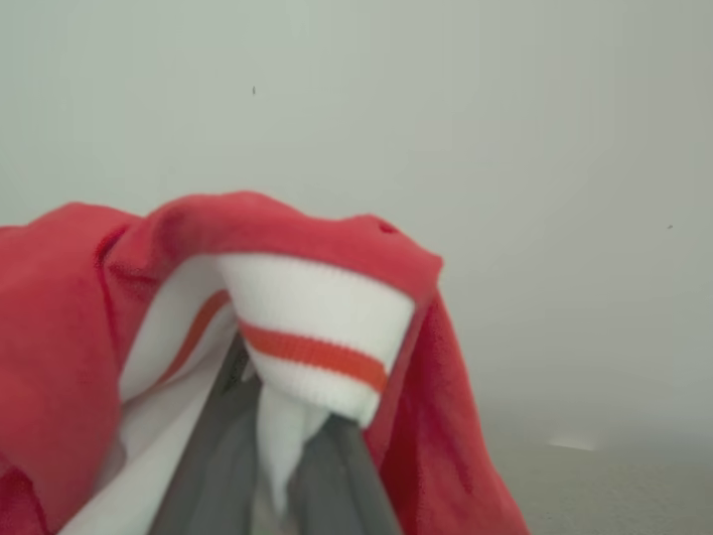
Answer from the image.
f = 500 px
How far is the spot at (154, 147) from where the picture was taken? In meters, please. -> 0.474 meters
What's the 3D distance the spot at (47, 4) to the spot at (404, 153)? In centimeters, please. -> 38.9 centimeters
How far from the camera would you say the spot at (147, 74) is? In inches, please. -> 18.2 inches
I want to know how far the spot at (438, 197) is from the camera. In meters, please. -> 0.487 meters
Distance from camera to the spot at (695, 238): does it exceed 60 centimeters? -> No
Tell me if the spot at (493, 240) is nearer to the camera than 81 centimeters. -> Yes
